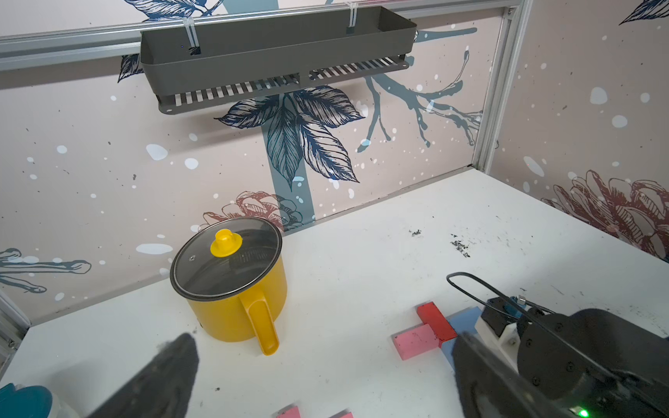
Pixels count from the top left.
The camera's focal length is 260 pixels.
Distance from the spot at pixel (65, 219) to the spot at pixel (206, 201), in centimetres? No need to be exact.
24
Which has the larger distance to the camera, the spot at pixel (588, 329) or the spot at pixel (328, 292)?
spot at pixel (328, 292)
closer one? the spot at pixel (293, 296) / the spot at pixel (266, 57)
spot at pixel (266, 57)
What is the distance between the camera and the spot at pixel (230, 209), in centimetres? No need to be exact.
59
